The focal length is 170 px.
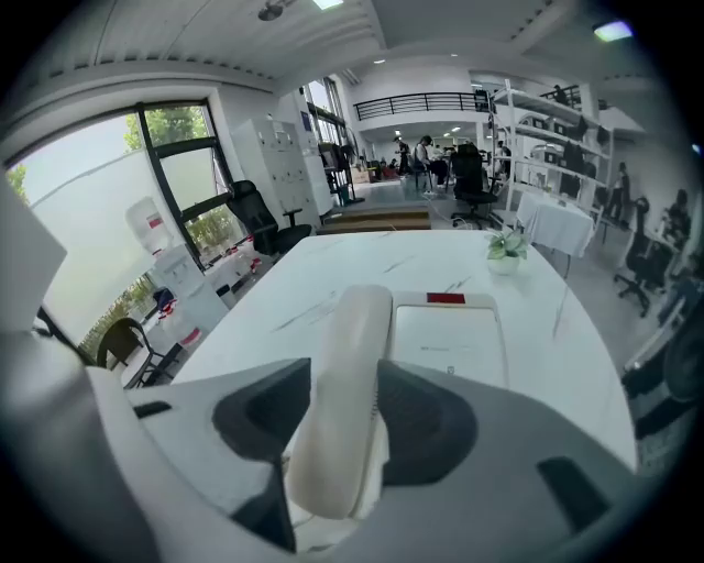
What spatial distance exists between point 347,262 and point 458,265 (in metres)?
0.24

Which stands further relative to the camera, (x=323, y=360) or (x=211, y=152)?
(x=211, y=152)

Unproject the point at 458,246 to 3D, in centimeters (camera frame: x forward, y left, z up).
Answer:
(34.2, -26.8, 8.4)

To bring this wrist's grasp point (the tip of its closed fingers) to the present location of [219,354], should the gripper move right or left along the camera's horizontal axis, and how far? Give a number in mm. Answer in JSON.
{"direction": "left", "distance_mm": 208}

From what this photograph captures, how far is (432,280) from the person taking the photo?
0.907 feet

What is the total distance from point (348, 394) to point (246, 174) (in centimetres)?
256.4

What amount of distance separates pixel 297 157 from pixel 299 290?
101.98 inches

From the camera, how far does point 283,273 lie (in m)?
0.41

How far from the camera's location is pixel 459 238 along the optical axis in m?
0.37

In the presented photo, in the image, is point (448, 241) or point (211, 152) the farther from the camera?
point (211, 152)

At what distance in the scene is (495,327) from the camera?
121 millimetres

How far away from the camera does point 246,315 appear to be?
307 mm

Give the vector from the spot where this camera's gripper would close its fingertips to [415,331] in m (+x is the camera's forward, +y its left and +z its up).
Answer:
(0.033, -0.071, 0.009)

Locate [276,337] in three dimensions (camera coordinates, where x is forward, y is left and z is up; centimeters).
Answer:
(24.9, 10.7, -8.7)

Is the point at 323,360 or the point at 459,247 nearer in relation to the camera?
the point at 323,360

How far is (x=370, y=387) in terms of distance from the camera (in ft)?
0.34

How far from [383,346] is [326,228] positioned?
9.183 ft

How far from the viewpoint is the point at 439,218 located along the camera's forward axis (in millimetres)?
2410

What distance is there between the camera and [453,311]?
0.464 ft

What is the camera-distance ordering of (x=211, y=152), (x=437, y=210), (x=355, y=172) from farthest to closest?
(x=355, y=172) → (x=437, y=210) → (x=211, y=152)

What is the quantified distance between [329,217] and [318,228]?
0.30m

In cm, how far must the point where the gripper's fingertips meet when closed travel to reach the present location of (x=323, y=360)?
3.0

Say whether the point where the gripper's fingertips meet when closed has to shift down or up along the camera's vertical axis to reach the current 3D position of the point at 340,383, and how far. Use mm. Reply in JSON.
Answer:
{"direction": "down", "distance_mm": 21}

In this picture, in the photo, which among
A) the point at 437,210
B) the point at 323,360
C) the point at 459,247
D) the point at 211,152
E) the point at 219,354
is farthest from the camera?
the point at 437,210

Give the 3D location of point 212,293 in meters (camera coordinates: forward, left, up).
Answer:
(1.358, 1.259, -0.101)

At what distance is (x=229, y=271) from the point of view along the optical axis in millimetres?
1702

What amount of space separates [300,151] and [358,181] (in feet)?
11.67
